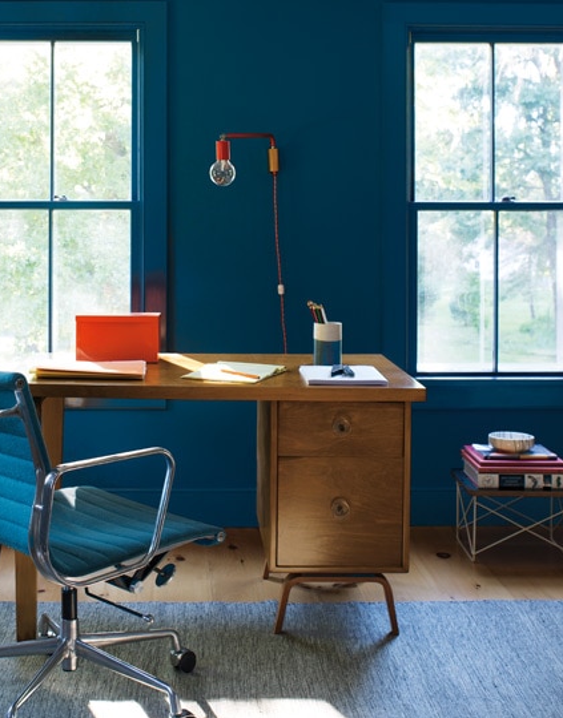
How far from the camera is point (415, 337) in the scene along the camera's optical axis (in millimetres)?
3969

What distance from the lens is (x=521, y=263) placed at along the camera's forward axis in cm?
402

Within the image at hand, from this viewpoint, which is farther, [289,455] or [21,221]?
[21,221]

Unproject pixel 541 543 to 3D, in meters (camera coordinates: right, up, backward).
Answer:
(1.05, -0.75, -3.80)

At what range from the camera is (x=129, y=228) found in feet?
12.8

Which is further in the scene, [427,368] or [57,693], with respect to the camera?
[427,368]

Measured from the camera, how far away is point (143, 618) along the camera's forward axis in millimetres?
2906

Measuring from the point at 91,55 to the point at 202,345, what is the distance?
1.30 metres

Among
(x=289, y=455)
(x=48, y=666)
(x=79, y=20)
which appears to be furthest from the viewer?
(x=79, y=20)

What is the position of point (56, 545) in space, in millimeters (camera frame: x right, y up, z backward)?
(-520, -432, -2148)

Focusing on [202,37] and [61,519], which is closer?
[61,519]

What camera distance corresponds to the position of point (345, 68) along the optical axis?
3.84 metres

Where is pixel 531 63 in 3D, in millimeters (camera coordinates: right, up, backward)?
(1064, 1260, -3960)

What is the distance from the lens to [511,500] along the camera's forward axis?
12.9ft

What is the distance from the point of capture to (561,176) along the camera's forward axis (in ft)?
13.2

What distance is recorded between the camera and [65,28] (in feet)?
12.4

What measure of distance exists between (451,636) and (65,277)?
7.05ft

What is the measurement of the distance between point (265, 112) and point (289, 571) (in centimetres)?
198

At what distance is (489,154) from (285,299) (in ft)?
3.52

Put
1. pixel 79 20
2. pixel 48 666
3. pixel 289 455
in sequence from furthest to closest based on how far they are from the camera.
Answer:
pixel 79 20, pixel 289 455, pixel 48 666

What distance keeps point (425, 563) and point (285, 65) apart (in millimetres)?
2073

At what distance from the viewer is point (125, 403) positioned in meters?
3.87

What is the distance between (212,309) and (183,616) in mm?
1362
